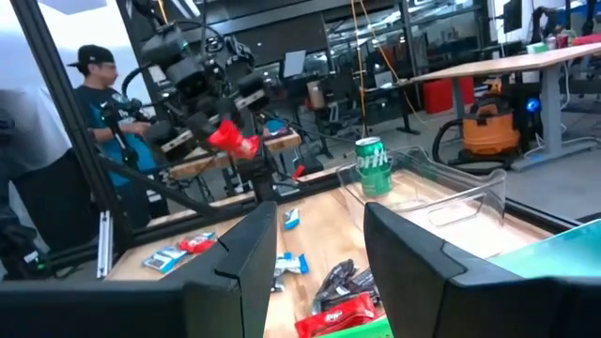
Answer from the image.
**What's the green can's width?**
64 mm

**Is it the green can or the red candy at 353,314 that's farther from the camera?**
the green can

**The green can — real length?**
126 mm

